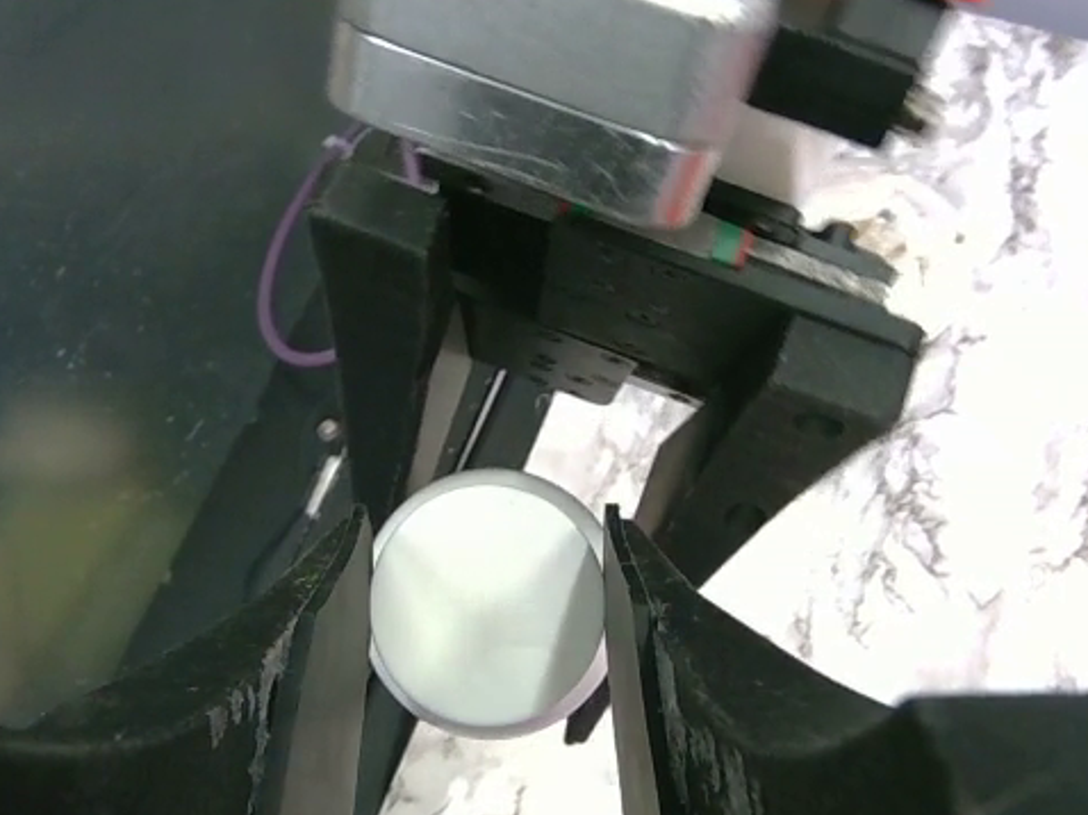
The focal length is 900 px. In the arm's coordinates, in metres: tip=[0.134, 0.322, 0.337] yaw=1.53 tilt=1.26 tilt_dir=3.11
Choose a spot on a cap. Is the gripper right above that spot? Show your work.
Cap: at (488, 604)
Where the gripper would land: (490, 544)
Error right in the image ≈ 0.000 m
Error up in the image ≈ -0.011 m
Image right, in the arm's axes = (cos(yaw), sin(yaw)) = (cos(1.53), sin(1.53)) = (0.041, 0.999)
Image up, in the arm's axes = (-sin(yaw), cos(yaw)) = (-0.999, 0.041)
Move = error right · image right + error up · image up = 0.000 · (0.041, 0.999) + (-0.011) · (-0.999, 0.041) = (0.011, 0.000) m
Goal = tip + move = (0.134, 0.322) + (0.011, 0.000) = (0.145, 0.322) m
Length of the move = √(0.011² + 0.000²) = 0.011 m
Lined up (within 0.02 m)? 0.011 < 0.02, so yes
